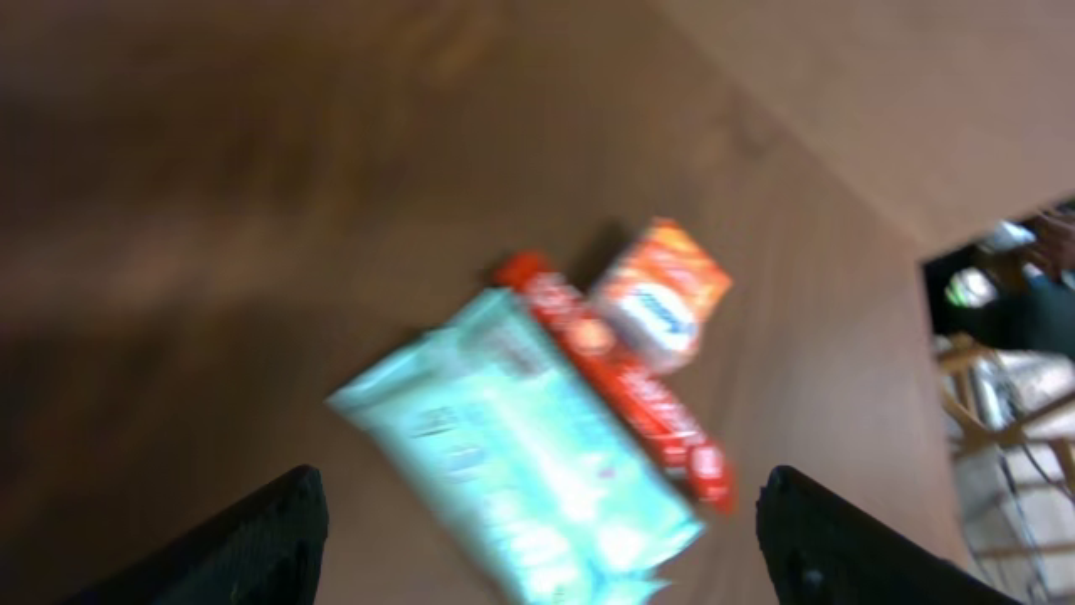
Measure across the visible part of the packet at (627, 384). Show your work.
Actual size ≈ 16.3 cm
Edges: (512, 257), (734, 503)
Apparent size = sqrt((734 - 512)^2 + (503 - 257)^2) = 331 px
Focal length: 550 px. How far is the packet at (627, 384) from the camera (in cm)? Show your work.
Distance = focal length * actual size / apparent size = 550 * 16.3 / 331 = 27.1 cm
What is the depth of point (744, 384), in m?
0.322
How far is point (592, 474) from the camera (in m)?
0.212
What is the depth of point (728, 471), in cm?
28.2
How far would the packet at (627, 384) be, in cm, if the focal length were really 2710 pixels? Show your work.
Distance = focal length * actual size / apparent size = 2710 * 16.3 / 331 = 133.5 cm
